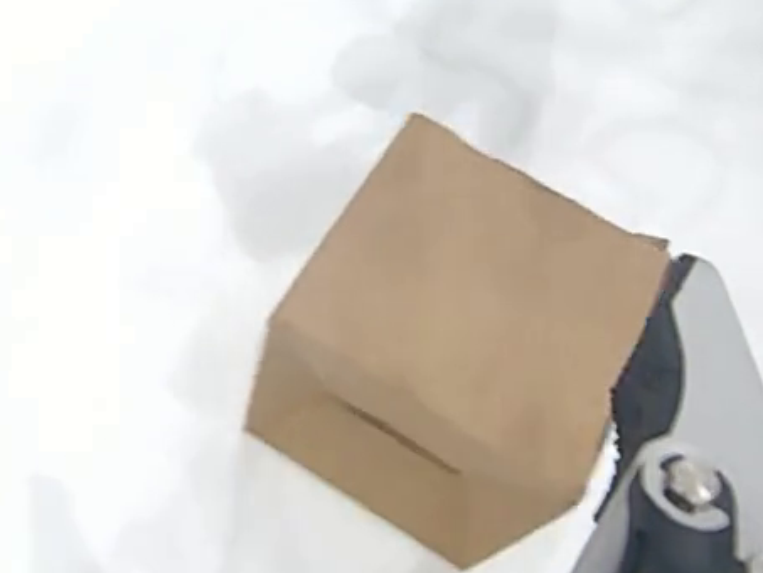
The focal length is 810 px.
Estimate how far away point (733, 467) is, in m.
0.09
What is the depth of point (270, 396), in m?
0.23
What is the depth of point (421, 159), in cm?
22.0
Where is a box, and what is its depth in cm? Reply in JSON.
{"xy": [447, 354], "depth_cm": 19.2}
